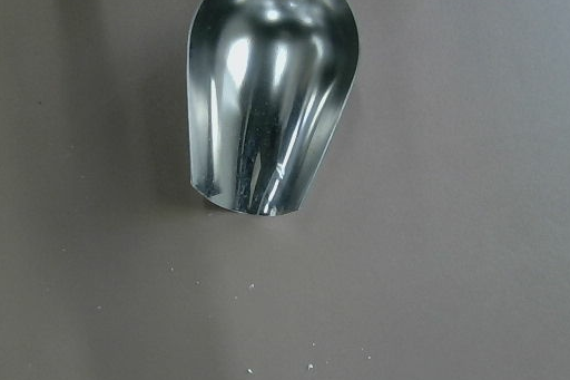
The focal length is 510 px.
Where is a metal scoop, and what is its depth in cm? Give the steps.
Position in the image: (272, 58)
Edges: (188, 73), (353, 73)
Size in pixels = 353 - 188 = 165 px
Actual size ≈ 9.6 cm
Distance = focal length · actual size / size in pixels = 510 · 9.6 / 165 = 29.7 cm
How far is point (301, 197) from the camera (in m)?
0.323
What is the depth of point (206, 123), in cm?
30.6
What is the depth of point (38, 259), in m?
0.339
